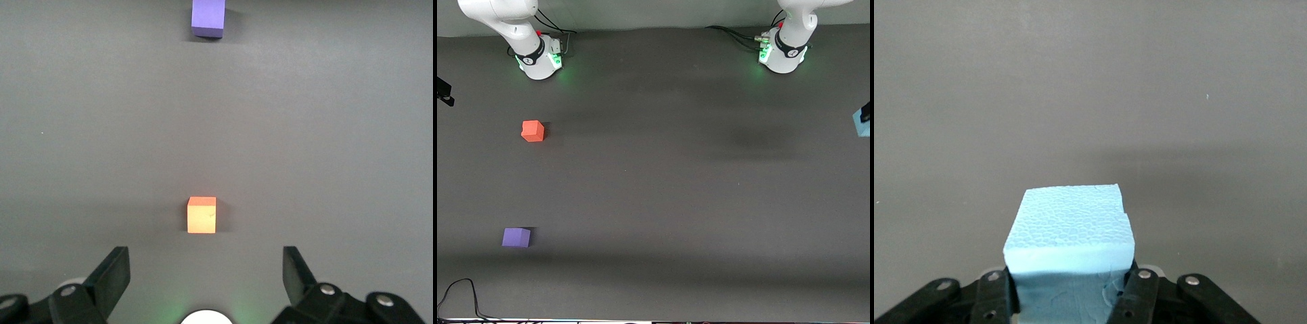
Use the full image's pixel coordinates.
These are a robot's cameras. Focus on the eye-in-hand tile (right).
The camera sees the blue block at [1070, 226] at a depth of 5.0 inches.
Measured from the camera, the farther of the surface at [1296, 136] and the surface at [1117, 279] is the surface at [1296, 136].
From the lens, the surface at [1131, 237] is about 4.6 inches away.
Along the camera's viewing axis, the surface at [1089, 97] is 19.9 inches out.
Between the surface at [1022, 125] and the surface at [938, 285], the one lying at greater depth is the surface at [1022, 125].
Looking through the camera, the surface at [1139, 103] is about 20.2 inches away.
